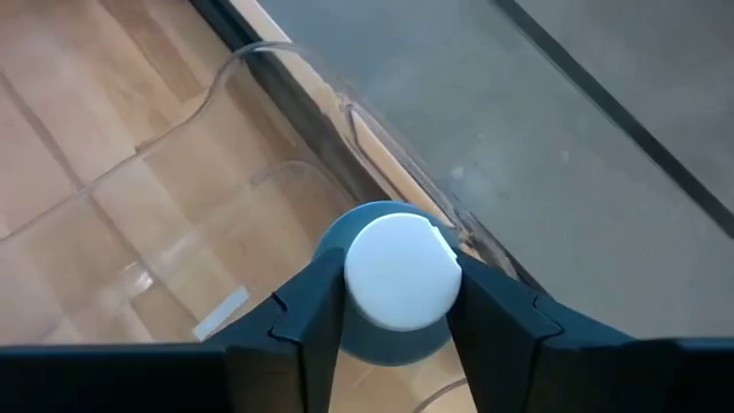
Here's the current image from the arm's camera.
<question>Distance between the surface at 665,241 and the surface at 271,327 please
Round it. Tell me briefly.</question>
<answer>Approximately 135 cm.</answer>
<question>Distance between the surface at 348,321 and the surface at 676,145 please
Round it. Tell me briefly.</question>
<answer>Approximately 145 cm.</answer>
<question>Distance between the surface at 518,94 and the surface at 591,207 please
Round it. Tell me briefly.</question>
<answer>Approximately 40 cm.</answer>
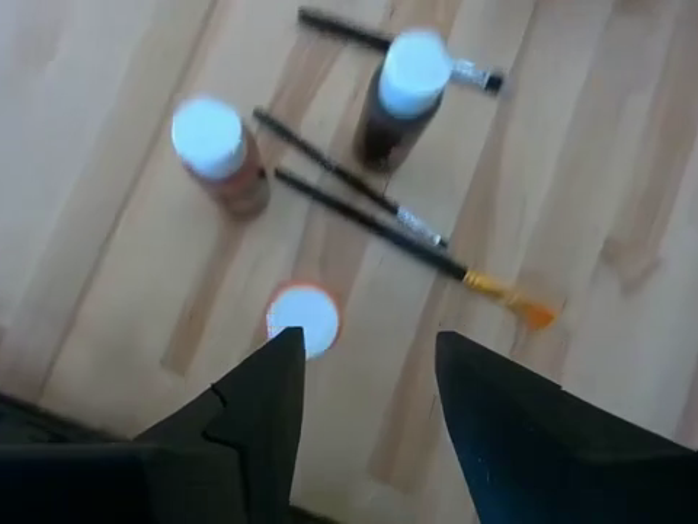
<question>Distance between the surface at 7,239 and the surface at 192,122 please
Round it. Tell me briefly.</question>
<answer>Approximately 16 cm.</answer>
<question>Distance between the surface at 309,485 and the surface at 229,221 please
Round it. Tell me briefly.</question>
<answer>Approximately 16 cm.</answer>
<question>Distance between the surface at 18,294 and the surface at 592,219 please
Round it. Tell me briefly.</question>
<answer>Approximately 35 cm.</answer>
